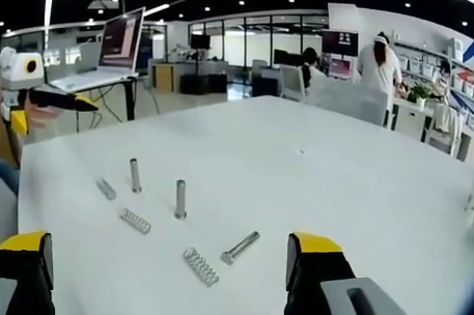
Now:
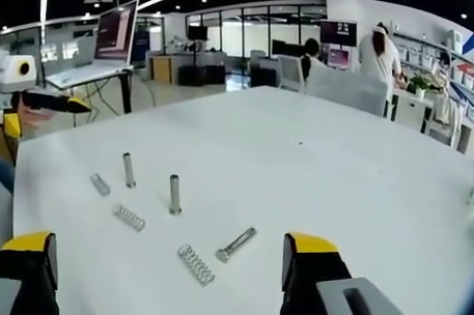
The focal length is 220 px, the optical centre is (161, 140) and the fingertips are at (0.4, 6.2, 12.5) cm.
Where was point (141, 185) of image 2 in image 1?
[147, 190]
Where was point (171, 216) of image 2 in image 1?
[177, 220]
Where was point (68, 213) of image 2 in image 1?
[74, 217]
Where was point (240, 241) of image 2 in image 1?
[244, 244]
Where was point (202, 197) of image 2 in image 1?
[206, 203]
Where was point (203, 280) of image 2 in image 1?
[208, 281]
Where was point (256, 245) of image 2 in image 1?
[259, 248]
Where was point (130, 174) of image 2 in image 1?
[136, 179]
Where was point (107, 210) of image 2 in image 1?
[113, 214]
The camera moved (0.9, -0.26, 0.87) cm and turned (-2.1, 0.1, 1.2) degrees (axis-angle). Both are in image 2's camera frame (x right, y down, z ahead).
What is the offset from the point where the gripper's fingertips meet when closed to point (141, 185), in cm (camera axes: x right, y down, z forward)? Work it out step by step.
Same point in image 1: (147, 190)
Lens distortion: small
Corrected for the turn = (147, 190) rotated by (2.1, -0.1, -1.2) degrees = (148, 182)
Disparity in x = 148 - 141 = 7 px, too small to triangulate
Estimated depth ≈ 35.7 cm
Right of the camera ≈ -3.4 cm
Down from the camera ≈ 7.5 cm
From the fingertips = (right, down, depth) - fingertips = (-3.4, 7.5, 35.7) - (0.4, 6.2, 12.5) = (-3.8, 1.3, 23.2) cm
Between the fingers? no
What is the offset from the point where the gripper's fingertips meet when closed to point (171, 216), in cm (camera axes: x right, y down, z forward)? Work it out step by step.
Same point in image 1: (177, 220)
Lens distortion: small
Corrected for the turn = (177, 220) rotated by (2.1, -0.1, -1.2) degrees = (178, 211)
Disparity in x = 178 - 171 = 7 px, too small to triangulate
Estimated depth ≈ 28.8 cm
Right of the camera ≈ 1.3 cm
Down from the camera ≈ 10.3 cm
From the fingertips = (right, down, depth) - fingertips = (1.3, 10.3, 28.8) - (0.4, 6.2, 12.5) = (0.9, 4.1, 16.3) cm
Between the fingers? no
